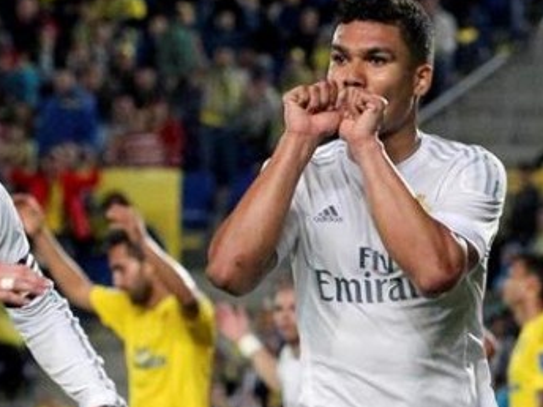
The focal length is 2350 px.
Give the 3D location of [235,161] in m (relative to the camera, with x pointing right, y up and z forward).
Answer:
(-0.31, 0.36, 20.36)

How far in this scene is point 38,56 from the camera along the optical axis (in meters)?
22.4

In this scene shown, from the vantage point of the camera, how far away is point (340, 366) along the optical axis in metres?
6.50

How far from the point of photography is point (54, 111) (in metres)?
20.4

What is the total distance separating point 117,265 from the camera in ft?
38.6

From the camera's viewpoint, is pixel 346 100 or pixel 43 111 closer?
pixel 346 100

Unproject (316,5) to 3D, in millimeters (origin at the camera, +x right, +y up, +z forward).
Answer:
(441, 1943, 23081)

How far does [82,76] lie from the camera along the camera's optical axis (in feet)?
70.2

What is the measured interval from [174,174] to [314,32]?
11.7ft

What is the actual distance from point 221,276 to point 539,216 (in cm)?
1205

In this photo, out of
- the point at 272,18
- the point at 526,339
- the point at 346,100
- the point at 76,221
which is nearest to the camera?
the point at 346,100

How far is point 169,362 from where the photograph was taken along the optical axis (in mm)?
11938

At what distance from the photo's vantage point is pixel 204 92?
21.1 m

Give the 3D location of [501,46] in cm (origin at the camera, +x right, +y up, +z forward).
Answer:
(223, 152, 2288)

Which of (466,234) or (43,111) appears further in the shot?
(43,111)

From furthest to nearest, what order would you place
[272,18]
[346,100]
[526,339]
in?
[272,18]
[526,339]
[346,100]

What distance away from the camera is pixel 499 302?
59.6 ft

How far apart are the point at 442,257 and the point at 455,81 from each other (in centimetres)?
1632

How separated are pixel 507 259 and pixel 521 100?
4668mm

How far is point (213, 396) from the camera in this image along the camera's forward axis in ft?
54.1

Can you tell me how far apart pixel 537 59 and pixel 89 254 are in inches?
226

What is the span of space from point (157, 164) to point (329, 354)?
13.7 m

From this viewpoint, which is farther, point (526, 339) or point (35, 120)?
point (35, 120)
